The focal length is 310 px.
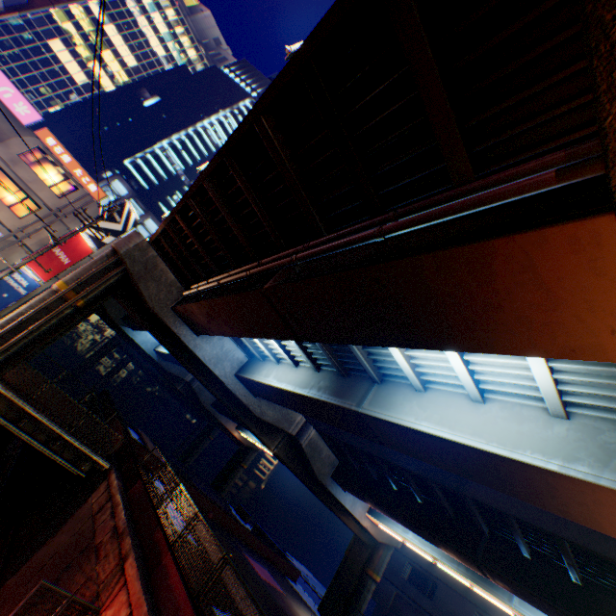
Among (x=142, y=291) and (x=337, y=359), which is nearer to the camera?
(x=337, y=359)

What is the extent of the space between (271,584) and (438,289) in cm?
2594

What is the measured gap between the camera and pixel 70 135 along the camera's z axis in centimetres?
4719

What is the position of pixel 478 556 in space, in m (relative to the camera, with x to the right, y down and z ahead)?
(8.09, 11.78, 14.59)

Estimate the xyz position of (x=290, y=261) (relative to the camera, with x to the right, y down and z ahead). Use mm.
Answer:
(-446, -1169, 7711)

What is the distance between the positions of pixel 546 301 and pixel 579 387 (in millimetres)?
3943

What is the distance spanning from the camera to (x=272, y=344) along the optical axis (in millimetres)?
16062

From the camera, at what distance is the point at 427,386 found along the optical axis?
9.64 meters

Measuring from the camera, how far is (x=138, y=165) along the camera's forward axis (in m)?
52.5

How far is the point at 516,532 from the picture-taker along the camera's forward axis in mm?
12984

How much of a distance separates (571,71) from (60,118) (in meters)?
64.4

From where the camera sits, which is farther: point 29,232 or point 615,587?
point 29,232

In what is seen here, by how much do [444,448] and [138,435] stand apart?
33.6 metres

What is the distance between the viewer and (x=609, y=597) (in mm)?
11562

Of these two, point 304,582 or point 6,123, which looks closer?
point 6,123

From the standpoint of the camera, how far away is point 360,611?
24.2 meters

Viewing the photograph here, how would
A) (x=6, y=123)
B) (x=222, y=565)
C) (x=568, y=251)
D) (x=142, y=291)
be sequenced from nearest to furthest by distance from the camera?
1. (x=568, y=251)
2. (x=222, y=565)
3. (x=142, y=291)
4. (x=6, y=123)

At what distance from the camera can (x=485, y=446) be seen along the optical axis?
728 cm

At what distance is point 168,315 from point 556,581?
21240 millimetres

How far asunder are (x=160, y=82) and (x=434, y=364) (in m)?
69.6

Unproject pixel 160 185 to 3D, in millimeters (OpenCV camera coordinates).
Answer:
(-26098, -21677, 54406)

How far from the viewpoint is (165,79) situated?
5578cm

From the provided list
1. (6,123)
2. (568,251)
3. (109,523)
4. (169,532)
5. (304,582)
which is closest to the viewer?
(568,251)
